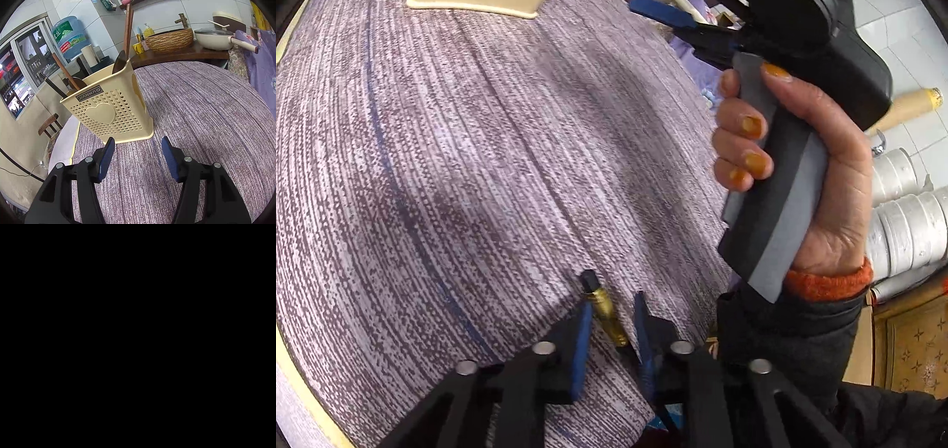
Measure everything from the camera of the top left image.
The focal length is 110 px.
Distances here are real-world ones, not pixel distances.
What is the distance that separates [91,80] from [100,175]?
0.187 meters

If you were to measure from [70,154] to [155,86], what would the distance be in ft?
1.212

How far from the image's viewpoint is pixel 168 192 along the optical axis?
127 mm

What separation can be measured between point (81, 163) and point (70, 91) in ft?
0.571

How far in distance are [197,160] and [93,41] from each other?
3.404 ft

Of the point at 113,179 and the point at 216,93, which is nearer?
the point at 113,179

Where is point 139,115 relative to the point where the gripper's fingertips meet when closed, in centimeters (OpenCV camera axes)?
(0.2, -3.0, 4.9)

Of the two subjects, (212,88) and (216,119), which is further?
(212,88)

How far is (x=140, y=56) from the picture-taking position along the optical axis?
804mm

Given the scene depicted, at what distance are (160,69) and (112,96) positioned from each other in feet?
1.239

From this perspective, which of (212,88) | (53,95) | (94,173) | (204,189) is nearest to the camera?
(94,173)

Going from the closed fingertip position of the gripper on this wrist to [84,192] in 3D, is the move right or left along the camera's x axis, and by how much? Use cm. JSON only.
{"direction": "left", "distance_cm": 3.3}

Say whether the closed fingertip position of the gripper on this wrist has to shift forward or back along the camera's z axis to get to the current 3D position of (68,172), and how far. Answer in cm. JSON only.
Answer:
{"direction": "back", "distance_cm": 6.7}

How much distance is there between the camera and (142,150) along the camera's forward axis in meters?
0.204

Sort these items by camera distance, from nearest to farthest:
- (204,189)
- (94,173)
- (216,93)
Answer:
(94,173) < (204,189) < (216,93)

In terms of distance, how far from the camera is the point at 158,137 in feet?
0.704

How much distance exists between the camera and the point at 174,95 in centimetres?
28.8

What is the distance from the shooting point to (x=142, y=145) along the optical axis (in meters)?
0.213

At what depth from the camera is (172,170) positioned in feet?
0.247

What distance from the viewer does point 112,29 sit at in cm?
66.3

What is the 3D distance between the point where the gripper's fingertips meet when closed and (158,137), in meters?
0.096

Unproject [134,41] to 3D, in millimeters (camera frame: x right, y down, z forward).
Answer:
(-31, -722, 908)

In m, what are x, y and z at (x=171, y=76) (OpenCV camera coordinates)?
(0.128, -0.134, 0.373)

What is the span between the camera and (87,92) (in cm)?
14.3

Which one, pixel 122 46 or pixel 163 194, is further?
pixel 122 46

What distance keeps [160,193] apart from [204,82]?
1.048 ft

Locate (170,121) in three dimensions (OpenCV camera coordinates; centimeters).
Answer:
(7.4, 2.2, 22.9)
